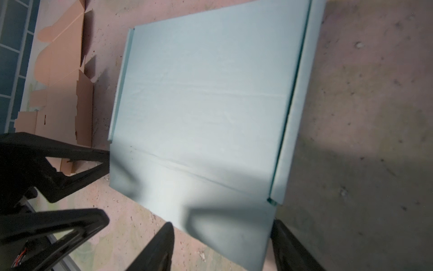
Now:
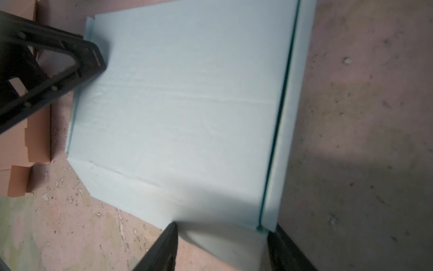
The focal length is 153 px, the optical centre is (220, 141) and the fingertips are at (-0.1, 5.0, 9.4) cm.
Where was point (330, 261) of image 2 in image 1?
[340, 230]
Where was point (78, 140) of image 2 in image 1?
[120, 129]
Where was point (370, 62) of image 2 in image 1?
[381, 45]
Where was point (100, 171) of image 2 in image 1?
[138, 154]
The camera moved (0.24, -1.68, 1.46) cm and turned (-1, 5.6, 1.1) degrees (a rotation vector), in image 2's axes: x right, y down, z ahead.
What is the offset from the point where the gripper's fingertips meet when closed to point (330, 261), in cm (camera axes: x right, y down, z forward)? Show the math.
Same point in image 1: (340, 230)
Lens distortion: small
Corrected for the turn = (340, 230) rotated by (1, -5.6, -1.1) degrees = (318, 219)
Disparity in y = 219 - 261 = -42 px
Pixels from centre = 219 - 141 = 78 px
Depth = (focal length * move down - pixels from centre * move ahead) / disparity = (153 * (-1.68) - 78 * 1.46) / (-42) = (-257.04 - 113.88) / (-42) = -370.92 / (-42) = 8.8 cm
Right of the camera ~ 6.4 cm
Down from the camera ~ 6.5 cm
From the fingertips = (right, down, depth) - fingertips = (6.4, 6.5, 8.8) - (-0.1, 5.0, 9.4) = (6.5, 1.5, -0.6) cm
Would the fingertips close on that exact spot? no
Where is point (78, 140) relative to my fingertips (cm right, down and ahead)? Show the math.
Same point in image 1: (120, 129)
Lens distortion: small, but non-square pixels can throw off triangulation
Estimated depth ~ 11.0 cm
Right of the camera = (x - centre x) * depth / focal length = (78 - 220) * 11.0 / 153 = -10.2 cm
Down from the camera = (y - centre y) * depth / focal length = (140 - 141) * 11.0 / 153 = -0.1 cm
From the fingertips = (right, down, depth) - fingertips = (-10.2, -0.1, 11.0) - (-0.1, 5.0, 9.4) = (-10.1, -5.1, 1.6) cm
Would the fingertips close on that exact spot? no
